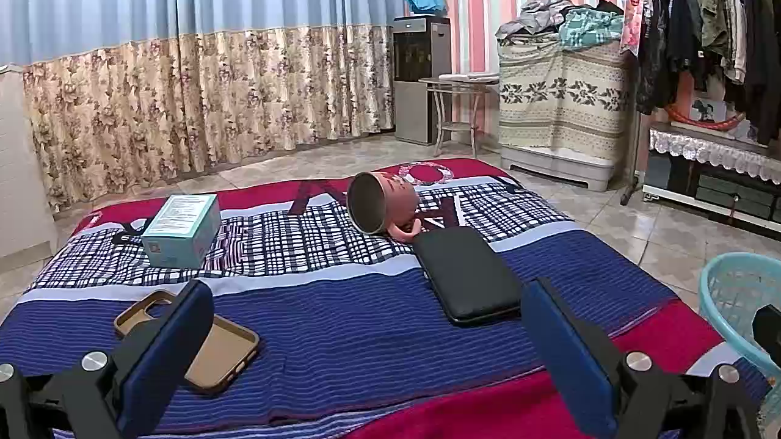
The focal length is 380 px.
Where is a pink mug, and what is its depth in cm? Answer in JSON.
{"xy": [383, 203], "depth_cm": 44.8}
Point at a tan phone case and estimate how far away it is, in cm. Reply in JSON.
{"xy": [231, 344], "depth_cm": 29.0}
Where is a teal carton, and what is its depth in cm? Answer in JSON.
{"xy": [180, 233], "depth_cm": 39.3}
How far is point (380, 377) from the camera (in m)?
0.25
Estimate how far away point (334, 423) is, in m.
0.21
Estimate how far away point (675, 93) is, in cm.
156.6
